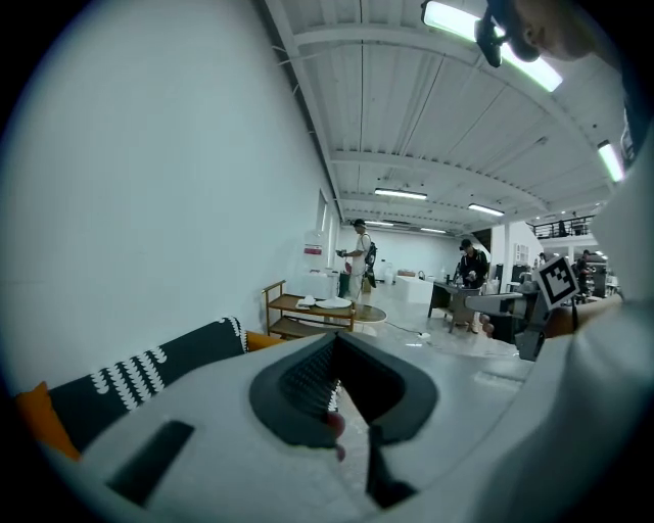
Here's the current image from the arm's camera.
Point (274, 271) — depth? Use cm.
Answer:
135.9 centimetres
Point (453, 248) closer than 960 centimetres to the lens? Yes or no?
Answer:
Yes
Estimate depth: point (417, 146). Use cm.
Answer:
189.4 centimetres
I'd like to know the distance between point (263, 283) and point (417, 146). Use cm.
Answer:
280.8 centimetres
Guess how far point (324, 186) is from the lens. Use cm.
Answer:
297.7 centimetres
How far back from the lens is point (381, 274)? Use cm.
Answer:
457.8 centimetres
